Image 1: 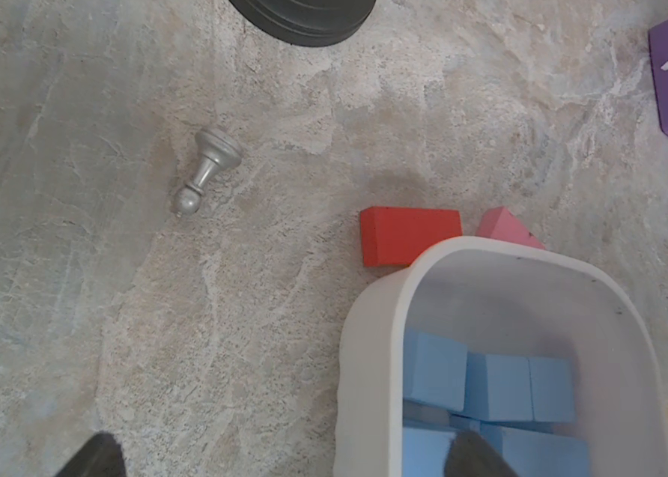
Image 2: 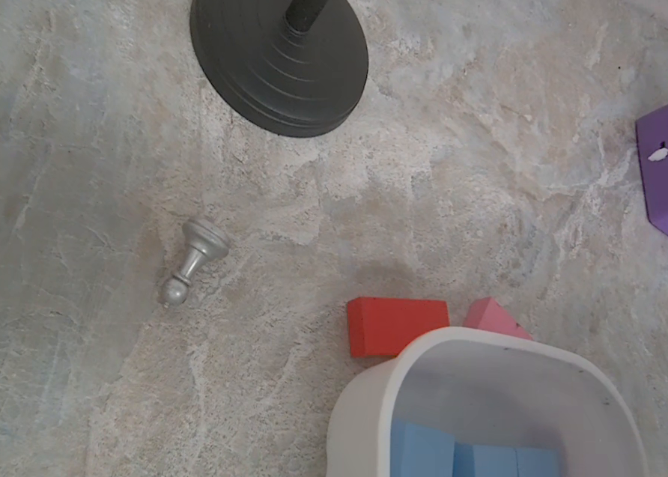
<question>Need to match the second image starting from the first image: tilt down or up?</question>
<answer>up</answer>
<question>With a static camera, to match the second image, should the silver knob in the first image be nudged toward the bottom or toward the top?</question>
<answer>toward the bottom</answer>
